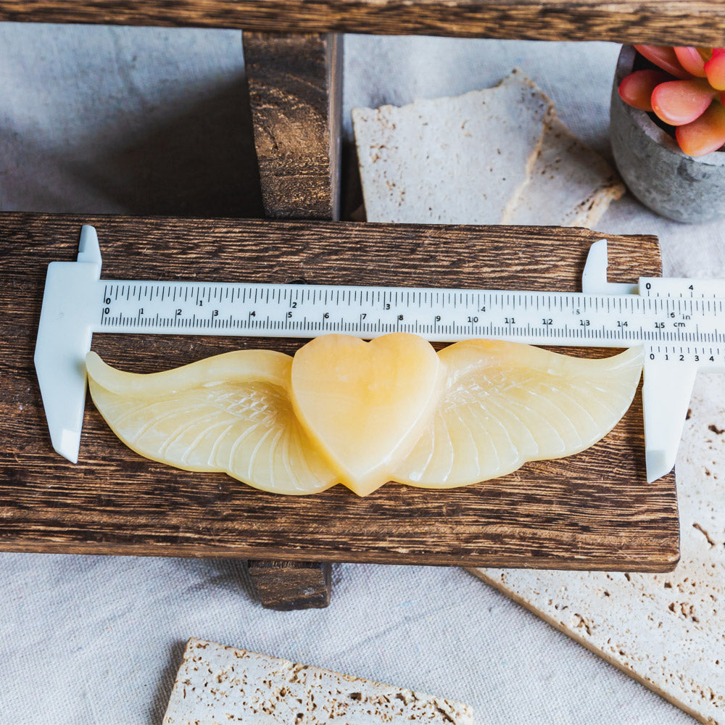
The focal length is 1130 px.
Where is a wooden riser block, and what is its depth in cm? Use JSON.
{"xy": [296, 121], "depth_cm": 30.6}
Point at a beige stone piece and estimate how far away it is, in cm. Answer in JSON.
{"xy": [451, 154], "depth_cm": 39.1}
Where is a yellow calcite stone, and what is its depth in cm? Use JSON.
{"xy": [369, 411], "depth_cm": 29.5}
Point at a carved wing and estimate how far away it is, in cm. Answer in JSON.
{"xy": [214, 420], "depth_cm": 30.6}
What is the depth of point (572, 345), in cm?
31.6
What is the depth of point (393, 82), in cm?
42.4
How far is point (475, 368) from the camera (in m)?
0.306
